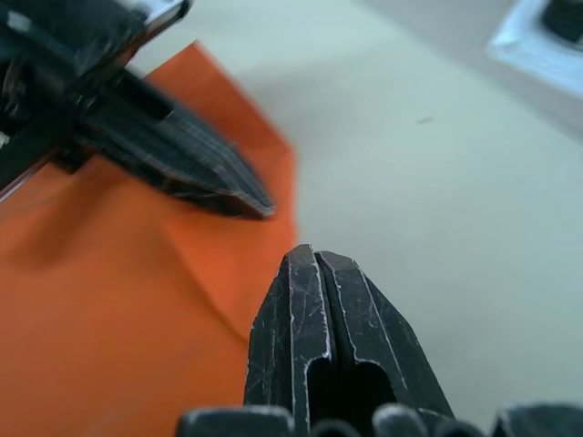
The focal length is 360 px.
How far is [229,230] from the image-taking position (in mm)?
140

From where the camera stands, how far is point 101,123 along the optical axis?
11.6 cm

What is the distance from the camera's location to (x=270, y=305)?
71mm

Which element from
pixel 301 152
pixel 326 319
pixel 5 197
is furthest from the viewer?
pixel 301 152

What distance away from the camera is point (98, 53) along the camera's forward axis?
10.1cm

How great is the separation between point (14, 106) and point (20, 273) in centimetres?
5.7

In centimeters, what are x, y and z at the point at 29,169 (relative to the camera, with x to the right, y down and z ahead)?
(-8.1, -1.4, 10.9)

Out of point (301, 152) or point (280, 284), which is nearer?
point (280, 284)

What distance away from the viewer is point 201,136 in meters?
0.128

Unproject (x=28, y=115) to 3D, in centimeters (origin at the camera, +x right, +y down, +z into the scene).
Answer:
(-8.5, -3.3, 11.4)

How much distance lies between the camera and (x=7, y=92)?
10.9 centimetres

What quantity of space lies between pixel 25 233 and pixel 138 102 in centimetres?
6.6

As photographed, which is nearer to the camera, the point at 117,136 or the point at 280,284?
the point at 280,284

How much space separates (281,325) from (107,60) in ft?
0.305

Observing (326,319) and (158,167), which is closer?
(326,319)

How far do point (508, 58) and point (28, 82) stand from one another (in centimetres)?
24.9

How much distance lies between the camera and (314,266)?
78 millimetres

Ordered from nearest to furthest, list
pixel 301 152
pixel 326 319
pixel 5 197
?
1. pixel 326 319
2. pixel 5 197
3. pixel 301 152

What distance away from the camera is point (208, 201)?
0.139 m

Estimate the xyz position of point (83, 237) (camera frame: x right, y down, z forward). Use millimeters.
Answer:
(-78, 8, 131)

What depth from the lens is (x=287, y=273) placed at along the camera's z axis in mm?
76

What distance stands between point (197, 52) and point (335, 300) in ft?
0.493
